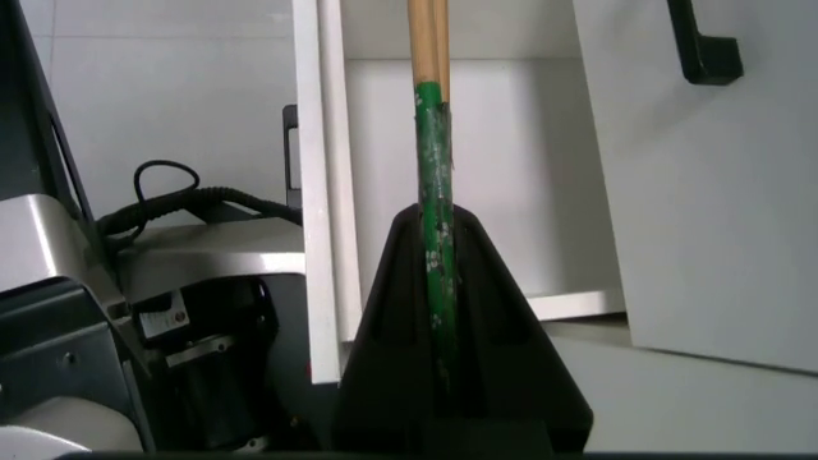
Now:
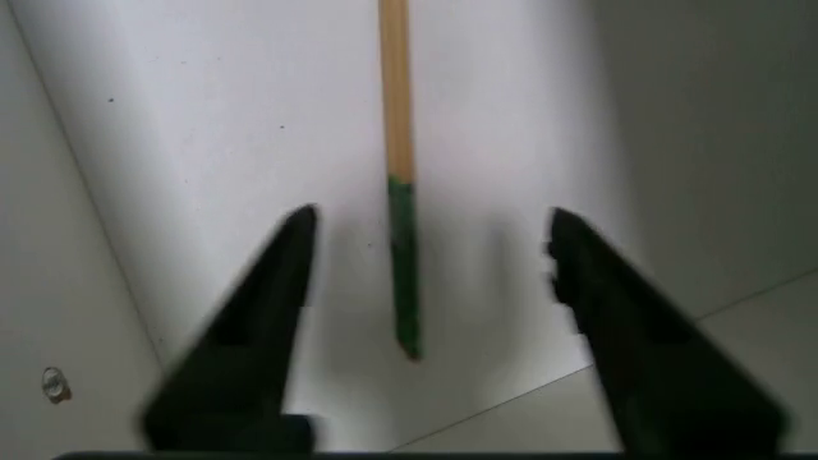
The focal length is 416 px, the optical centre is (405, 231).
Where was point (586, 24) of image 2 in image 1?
[550, 149]
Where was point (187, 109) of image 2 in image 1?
[396, 149]
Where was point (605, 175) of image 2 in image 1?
[552, 208]
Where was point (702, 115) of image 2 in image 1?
[599, 193]
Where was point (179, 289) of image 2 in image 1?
[375, 211]
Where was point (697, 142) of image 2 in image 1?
[596, 204]
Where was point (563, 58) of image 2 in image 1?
[539, 159]
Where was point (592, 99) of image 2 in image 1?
[550, 177]
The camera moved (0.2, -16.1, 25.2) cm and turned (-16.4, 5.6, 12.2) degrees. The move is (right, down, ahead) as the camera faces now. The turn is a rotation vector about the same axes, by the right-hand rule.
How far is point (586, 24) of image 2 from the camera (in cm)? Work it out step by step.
Match in image 1: (550, 149)
Lens distortion: small
Corrected for the turn = (550, 149) rotated by (16.4, -5.6, -12.2) degrees = (484, -9)
Parallax in x = 484 − 586 = -102 px
Pixels from centre = 484 − 405 = 79 px
Depth = (focal length × move right − pixels from centre × move ahead) ÷ parallax = (416 × 0.2 − 79 × 25.2) ÷ (-102) = (83.2 − 1990.8) ÷ (-102) = -1907.6 ÷ (-102) = 18.7 cm
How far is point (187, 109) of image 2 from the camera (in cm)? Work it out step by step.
Match in image 1: (396, 149)
Lens distortion: small
Corrected for the turn = (396, 149) rotated by (16.4, -5.6, -12.2) degrees = (319, 22)
Parallax in x = 319 − 187 = 132 px
Pixels from centre = 319 − 405 = -86 px
Depth = (focal length × move right − pixels from centre × move ahead) ÷ parallax = (416 × 0.2 − (-86) × 25.2) ÷ 132 = (83.2 − (-2167.2)) ÷ 132 = 2250.4 ÷ 132 = 17.0 cm
